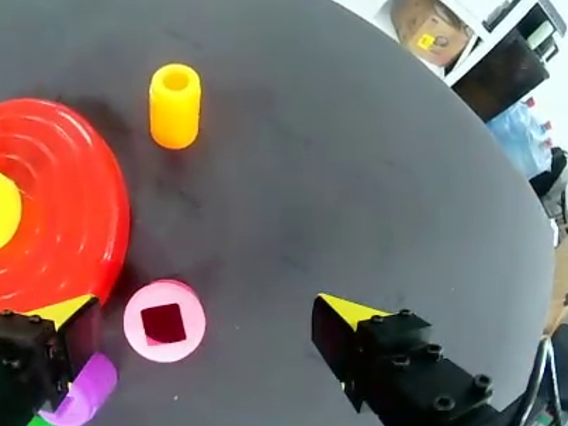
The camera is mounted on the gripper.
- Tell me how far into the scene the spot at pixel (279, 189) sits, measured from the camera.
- ~199mm
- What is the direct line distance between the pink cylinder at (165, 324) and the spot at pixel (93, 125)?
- ~144mm
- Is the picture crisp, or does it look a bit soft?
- It looks a bit soft and low in resolution, though the main objects are still easy to make out.
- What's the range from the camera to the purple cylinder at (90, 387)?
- ~99mm
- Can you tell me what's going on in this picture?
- A black gripper with yellow tips is held over a dark round-edged table that has a red plate and several small colourful cylinders on it, with shelves and some clutter in the background.
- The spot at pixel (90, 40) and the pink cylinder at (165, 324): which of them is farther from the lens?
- the spot at pixel (90, 40)
